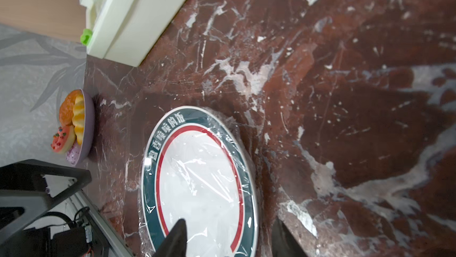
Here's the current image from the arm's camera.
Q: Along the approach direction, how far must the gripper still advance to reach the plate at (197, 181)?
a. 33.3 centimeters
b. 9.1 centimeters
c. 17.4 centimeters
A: b
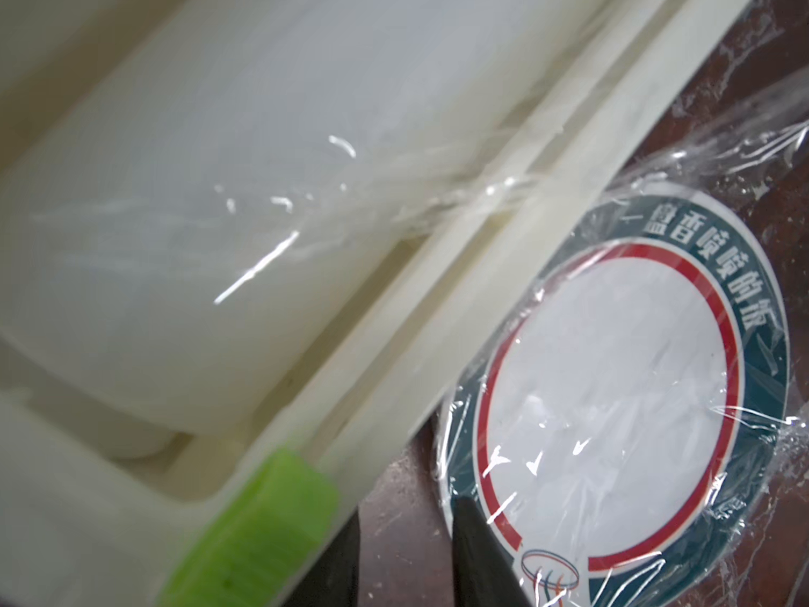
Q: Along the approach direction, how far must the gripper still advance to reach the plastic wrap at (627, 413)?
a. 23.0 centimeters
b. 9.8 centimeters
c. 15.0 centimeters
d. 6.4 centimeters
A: d
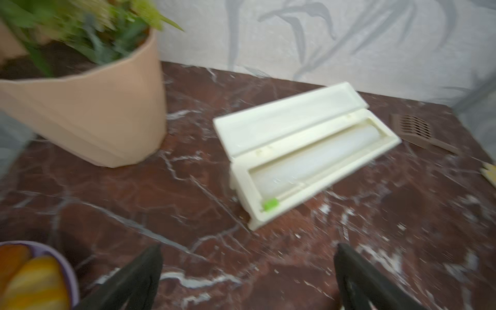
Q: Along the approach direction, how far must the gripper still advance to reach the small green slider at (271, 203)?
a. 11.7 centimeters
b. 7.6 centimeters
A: a
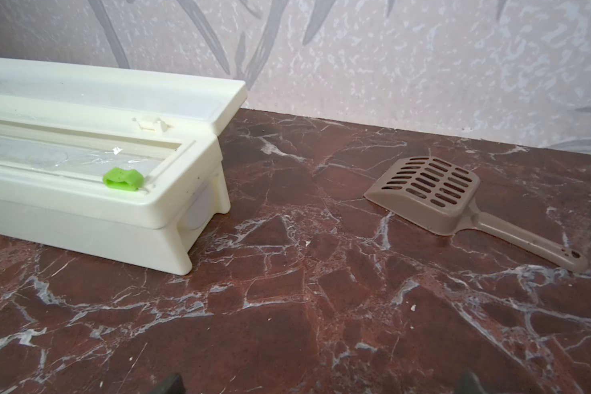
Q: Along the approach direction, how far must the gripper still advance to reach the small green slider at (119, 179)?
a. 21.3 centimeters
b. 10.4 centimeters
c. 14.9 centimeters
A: b
